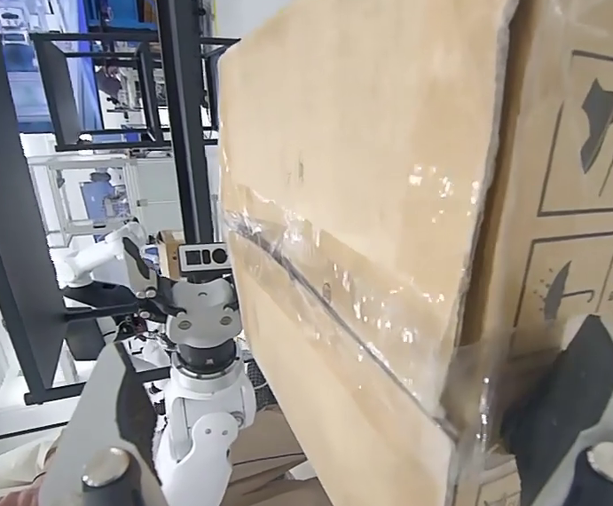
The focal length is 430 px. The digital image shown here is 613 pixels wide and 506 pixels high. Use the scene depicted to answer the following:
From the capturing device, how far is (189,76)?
76.5 cm

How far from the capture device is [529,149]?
0.085 metres

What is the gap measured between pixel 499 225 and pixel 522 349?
0.117 feet

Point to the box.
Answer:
(428, 185)

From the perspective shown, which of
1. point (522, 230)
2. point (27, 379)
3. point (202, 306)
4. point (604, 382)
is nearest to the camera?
point (604, 382)

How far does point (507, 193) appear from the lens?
86mm

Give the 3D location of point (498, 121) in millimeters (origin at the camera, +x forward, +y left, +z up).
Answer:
(84, -38, 26)

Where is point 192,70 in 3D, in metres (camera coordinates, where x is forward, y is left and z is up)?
(0.760, 0.189, 0.296)

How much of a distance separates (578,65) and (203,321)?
384mm

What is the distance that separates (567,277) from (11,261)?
0.846 meters

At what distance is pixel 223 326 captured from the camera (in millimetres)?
425

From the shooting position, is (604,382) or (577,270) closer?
(604,382)

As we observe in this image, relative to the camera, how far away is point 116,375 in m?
0.105

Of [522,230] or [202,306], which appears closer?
[522,230]

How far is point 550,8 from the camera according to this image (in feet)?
0.255

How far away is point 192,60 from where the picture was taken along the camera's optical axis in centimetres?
75.4

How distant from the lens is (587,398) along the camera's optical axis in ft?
0.235

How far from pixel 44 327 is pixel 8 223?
0.205 metres
